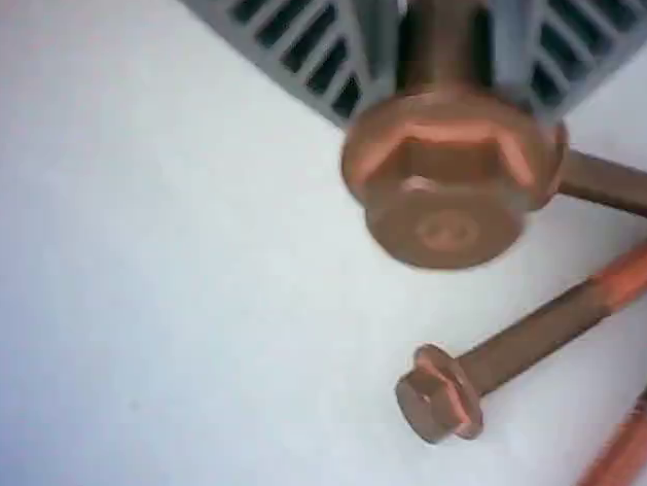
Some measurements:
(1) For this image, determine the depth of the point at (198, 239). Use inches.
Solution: 8.8 inches
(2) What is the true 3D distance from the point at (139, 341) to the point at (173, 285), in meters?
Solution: 0.038 meters
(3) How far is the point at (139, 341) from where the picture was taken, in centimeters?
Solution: 24.3 centimeters
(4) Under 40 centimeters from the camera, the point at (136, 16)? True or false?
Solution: True
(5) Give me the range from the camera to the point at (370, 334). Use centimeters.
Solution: 22.2 centimeters
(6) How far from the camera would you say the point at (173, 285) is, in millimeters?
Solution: 233 millimeters
